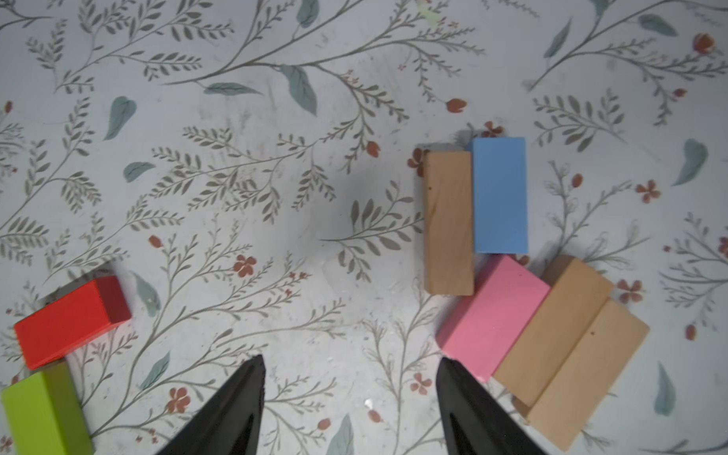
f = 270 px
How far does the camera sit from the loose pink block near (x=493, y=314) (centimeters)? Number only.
14.9
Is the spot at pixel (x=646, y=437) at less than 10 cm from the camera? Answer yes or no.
no
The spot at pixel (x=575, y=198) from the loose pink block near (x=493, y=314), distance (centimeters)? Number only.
8.3
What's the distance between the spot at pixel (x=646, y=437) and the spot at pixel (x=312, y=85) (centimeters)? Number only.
27.3
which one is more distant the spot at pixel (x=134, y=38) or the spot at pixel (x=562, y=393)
spot at pixel (x=134, y=38)
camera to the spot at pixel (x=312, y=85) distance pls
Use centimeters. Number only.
17.3
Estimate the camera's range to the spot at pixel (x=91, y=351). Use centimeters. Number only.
17.1
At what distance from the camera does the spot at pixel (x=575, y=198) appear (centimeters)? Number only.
16.2
